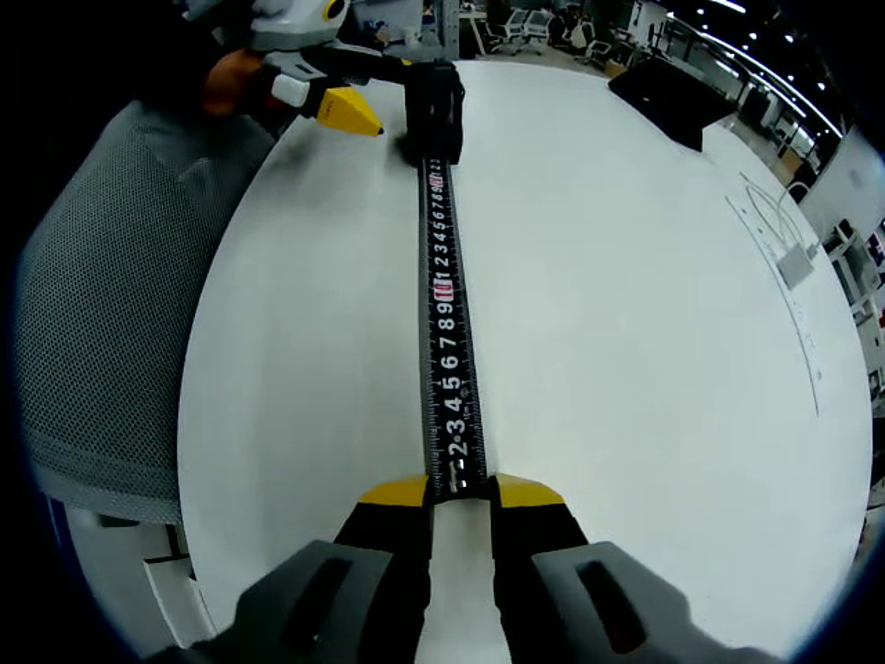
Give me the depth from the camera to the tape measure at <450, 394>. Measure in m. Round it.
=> 0.13 meters
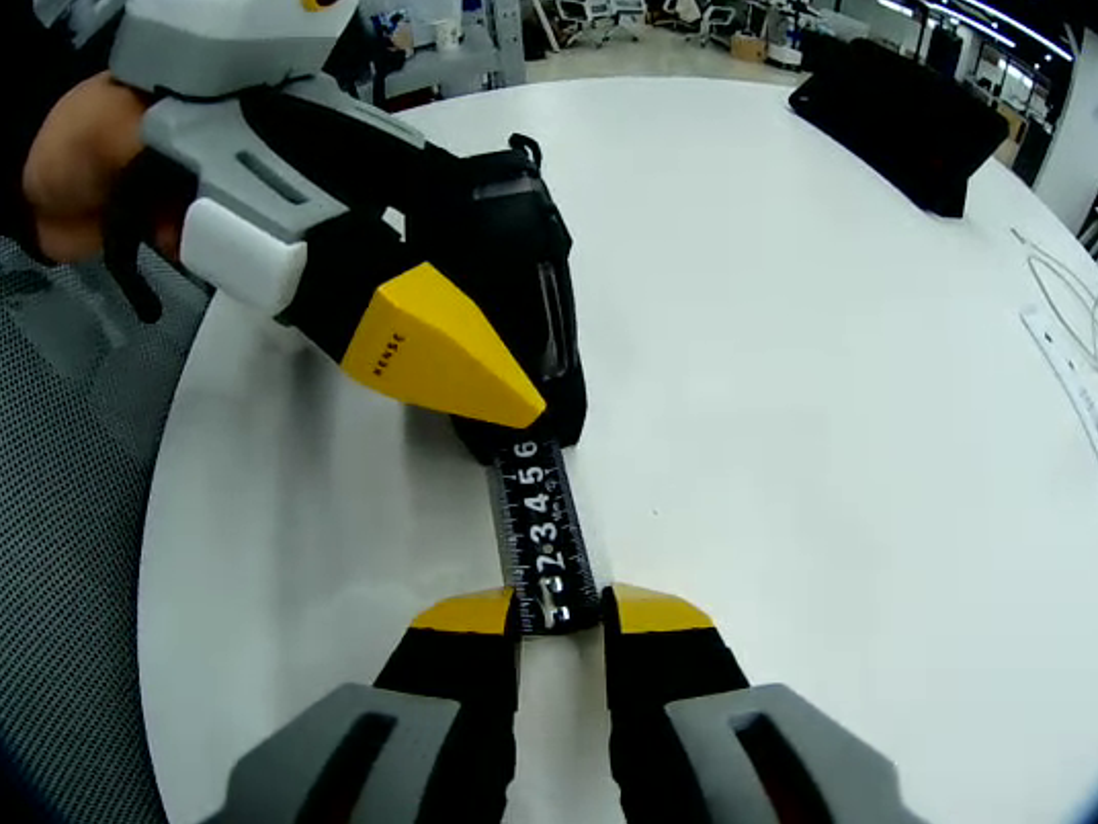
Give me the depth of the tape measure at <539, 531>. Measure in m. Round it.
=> 0.12 meters
